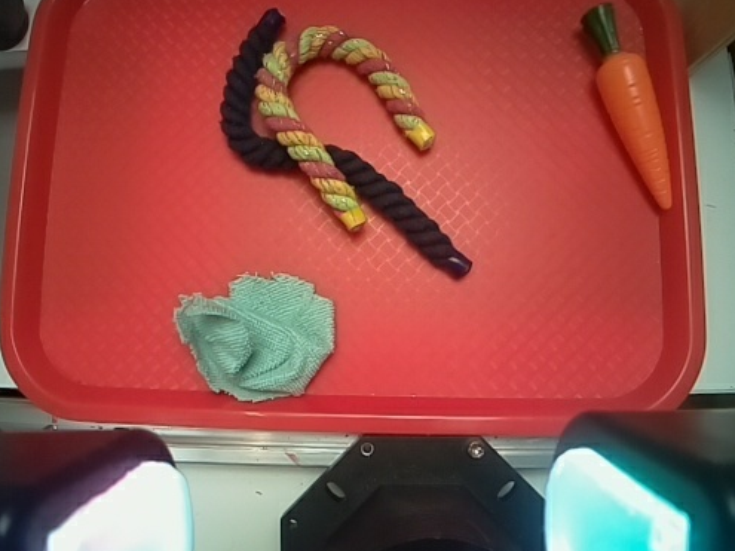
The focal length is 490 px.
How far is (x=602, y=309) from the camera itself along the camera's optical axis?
282 millimetres

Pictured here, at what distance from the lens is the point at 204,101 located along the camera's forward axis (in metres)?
0.292

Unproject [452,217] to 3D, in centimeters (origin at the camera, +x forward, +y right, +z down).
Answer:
(28.6, 4.9, -3.4)

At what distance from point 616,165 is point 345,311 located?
7.20 inches

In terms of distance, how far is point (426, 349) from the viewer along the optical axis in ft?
0.913

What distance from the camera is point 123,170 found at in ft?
0.946

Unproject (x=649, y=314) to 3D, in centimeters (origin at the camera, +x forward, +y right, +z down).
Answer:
(28.2, 16.3, 2.2)

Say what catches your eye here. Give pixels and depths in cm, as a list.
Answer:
- cloth (256,334): 26.7 cm
- carrot (636,104): 27.6 cm
- tray (567,323): 28.1 cm

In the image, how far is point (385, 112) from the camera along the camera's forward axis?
291 millimetres

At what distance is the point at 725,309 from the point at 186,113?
13.63 inches

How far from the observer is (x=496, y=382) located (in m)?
0.276

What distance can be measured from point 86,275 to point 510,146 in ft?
0.863

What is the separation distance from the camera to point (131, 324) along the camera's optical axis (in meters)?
0.279

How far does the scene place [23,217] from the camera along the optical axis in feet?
0.894

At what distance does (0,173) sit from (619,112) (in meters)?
0.384
